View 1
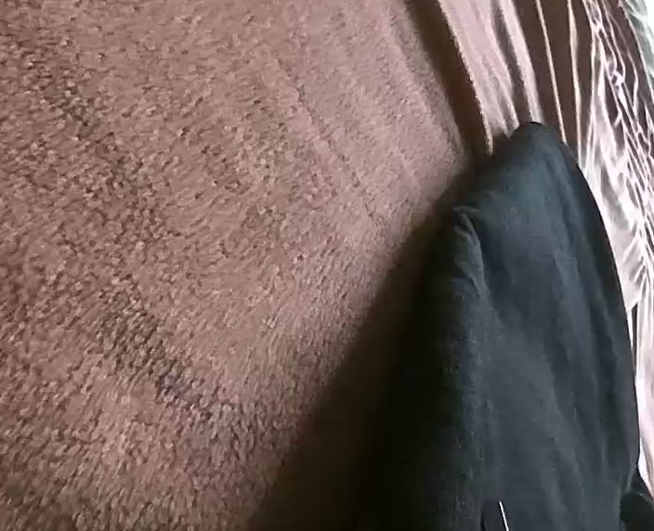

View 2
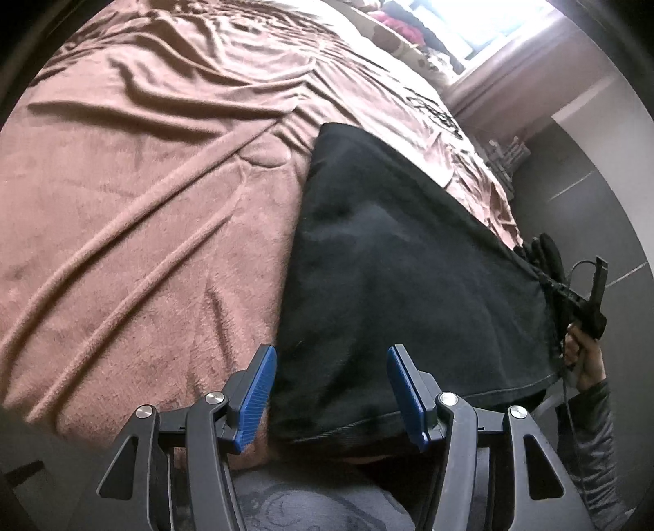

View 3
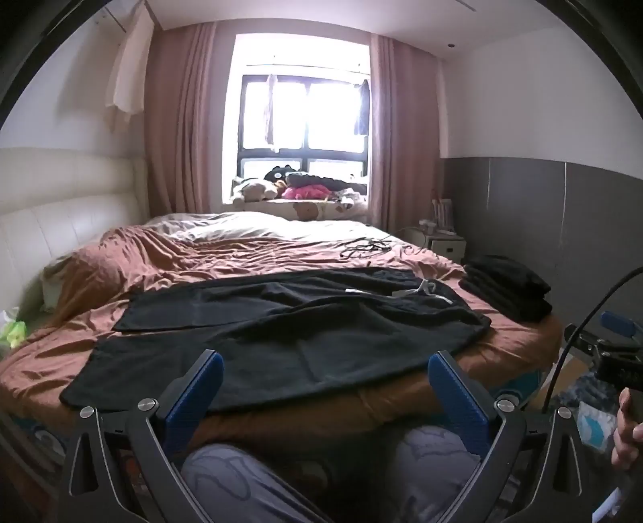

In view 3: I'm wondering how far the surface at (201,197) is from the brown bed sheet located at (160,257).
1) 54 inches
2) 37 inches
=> 2
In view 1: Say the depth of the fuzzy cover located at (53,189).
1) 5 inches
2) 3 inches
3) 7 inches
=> 2
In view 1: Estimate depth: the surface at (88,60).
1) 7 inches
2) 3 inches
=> 2
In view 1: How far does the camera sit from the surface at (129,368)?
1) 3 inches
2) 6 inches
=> 1
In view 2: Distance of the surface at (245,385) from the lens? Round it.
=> 3 inches
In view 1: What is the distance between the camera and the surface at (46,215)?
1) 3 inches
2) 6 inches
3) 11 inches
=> 1
